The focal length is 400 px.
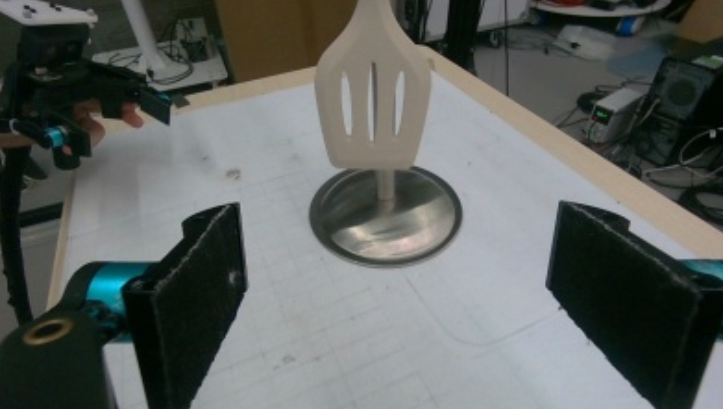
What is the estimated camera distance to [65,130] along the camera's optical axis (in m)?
0.323

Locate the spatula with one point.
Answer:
(376, 91)

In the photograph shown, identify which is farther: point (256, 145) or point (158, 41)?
point (158, 41)

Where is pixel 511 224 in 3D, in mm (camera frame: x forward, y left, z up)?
(373, -138, -19)

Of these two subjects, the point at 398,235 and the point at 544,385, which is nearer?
the point at 544,385

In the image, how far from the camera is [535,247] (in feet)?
1.152

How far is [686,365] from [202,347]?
8.4cm

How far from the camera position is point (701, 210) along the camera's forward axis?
4.345ft

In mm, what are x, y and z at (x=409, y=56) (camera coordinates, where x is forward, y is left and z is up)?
(244, -29, 89)

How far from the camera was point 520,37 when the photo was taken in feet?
8.305

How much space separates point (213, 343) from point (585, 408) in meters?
0.259

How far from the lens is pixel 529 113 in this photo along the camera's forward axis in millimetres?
560

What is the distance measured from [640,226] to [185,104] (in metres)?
0.604

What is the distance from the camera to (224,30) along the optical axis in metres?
1.738

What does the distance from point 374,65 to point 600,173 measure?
333mm

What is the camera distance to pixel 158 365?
0.212ft

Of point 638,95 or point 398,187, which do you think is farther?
point 638,95

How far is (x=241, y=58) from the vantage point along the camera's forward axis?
181.1 centimetres
